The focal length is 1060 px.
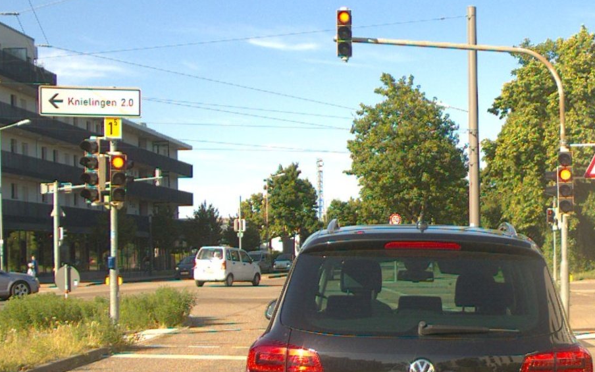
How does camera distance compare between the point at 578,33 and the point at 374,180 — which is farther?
the point at 374,180

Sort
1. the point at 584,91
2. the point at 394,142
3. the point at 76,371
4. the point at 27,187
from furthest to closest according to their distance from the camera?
1. the point at 27,187
2. the point at 394,142
3. the point at 584,91
4. the point at 76,371

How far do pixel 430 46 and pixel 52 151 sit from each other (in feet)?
217

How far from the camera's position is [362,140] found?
2714 inches

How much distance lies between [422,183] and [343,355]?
2521 inches

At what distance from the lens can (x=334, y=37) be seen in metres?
19.4

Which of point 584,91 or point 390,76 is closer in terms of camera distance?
point 584,91

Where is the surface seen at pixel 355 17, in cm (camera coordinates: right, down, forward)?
(106, -294, 1965)

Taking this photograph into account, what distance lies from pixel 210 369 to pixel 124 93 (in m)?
7.26

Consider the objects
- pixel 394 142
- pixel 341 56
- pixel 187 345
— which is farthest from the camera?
pixel 394 142

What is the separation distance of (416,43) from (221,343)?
20.6 feet

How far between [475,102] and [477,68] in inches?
63.0

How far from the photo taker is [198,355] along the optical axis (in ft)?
52.5

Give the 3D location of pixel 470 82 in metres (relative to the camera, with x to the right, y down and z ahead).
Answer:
(8.40, -4.84, 51.53)

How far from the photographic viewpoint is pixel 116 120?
2000 cm

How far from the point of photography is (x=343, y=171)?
70.2 meters

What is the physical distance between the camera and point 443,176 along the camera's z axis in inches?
2768

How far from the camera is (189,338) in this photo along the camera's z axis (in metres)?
19.3

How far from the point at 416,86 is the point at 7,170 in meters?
26.4

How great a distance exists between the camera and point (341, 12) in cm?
1951

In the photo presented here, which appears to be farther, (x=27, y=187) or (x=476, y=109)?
(x=27, y=187)

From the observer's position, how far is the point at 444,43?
1956 cm

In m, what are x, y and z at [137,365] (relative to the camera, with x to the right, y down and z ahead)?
(-2.12, 2.31, 14.59)
